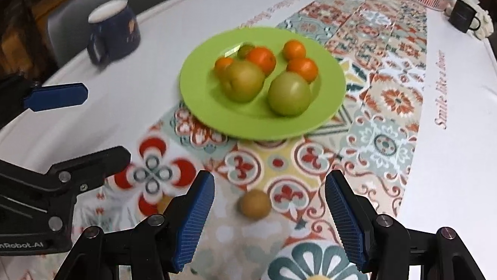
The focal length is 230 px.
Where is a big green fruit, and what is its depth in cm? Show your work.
Pixel: (290, 97)
Opposite edges: (273, 80), (304, 111)
Span in pixels = √((304 − 273)² + (111 − 80)²) = 44 px
Actual span ≈ 4.8 cm
Depth = focal length × actual span / span in pixels = 230 × 4.8 / 44 = 25.1 cm
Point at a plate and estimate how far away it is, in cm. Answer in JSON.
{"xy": [252, 119], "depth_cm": 25.8}
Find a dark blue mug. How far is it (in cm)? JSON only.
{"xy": [115, 32], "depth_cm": 30.2}
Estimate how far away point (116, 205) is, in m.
0.19
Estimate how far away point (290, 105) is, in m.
0.25
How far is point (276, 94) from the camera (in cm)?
25.1
